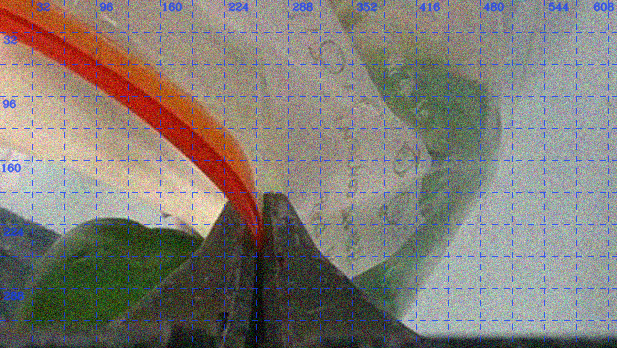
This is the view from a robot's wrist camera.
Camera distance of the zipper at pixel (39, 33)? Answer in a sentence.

It's 11.6 cm away.

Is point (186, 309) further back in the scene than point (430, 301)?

No.

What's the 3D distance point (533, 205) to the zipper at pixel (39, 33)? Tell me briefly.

Approximately 28.2 cm.

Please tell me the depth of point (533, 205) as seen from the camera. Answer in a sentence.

The camera is 34.9 cm from point (533, 205).

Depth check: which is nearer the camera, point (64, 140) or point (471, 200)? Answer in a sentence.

Pretty sure it's point (64, 140).

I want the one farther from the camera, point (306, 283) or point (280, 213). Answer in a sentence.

That would be point (280, 213).

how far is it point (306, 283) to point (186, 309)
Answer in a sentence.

I get 1.7 cm.

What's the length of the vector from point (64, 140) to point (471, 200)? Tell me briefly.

~24.9 cm

